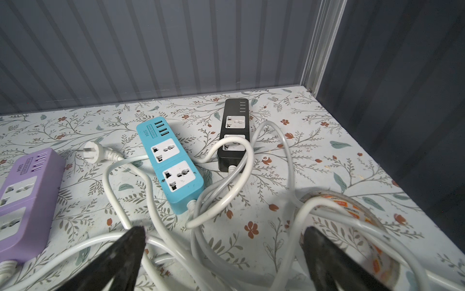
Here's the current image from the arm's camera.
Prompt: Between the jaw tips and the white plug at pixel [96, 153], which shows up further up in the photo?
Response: the white plug at pixel [96, 153]

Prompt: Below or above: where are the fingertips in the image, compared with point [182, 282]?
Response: above

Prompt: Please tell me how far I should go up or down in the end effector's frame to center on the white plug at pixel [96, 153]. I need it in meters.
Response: 0.042 meters down

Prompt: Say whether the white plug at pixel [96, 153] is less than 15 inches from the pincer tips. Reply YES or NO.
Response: YES

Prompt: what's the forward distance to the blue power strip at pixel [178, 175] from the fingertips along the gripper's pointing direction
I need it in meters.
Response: 0.112 meters

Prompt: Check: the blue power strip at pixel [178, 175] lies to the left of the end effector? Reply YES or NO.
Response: YES

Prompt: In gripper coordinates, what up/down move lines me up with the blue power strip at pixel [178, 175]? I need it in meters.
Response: 0.044 meters down

